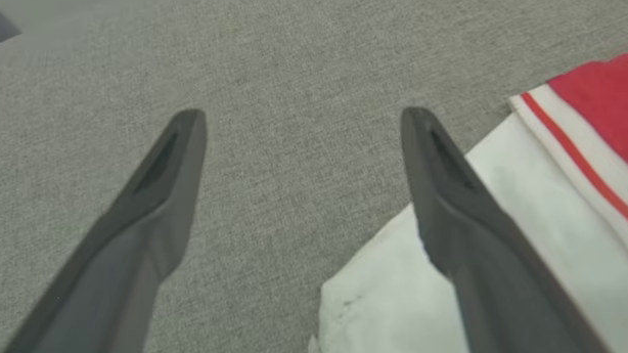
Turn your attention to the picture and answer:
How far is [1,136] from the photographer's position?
0.241 meters

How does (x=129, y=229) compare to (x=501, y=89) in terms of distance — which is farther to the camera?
(x=501, y=89)

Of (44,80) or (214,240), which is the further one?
(44,80)

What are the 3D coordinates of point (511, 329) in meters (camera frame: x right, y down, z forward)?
(0.024, 0.019, 0.067)

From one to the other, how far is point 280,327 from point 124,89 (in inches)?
5.40

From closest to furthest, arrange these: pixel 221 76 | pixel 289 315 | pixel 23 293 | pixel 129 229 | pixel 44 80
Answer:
pixel 129 229
pixel 289 315
pixel 23 293
pixel 221 76
pixel 44 80

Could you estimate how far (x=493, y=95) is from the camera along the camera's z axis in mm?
201

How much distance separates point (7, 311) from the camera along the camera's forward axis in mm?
199

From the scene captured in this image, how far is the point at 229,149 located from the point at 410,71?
8.4cm

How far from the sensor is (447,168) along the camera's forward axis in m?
0.087

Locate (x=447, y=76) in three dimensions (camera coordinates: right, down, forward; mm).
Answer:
(55, -42, 208)

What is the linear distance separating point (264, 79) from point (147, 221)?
0.154 meters

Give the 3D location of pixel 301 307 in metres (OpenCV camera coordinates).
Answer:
(-0.005, 0.044, 0.181)

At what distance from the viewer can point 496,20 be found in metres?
0.217

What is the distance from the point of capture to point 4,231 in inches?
8.45

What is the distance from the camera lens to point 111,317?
0.069 meters

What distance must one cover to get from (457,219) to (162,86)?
0.615 feet

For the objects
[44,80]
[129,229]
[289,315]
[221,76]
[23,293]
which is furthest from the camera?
[44,80]

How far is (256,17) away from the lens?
245 millimetres

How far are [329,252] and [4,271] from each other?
0.448ft

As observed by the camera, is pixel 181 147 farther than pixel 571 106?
No

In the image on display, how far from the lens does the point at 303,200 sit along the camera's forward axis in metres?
0.196

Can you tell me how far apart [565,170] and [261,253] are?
10.9 cm
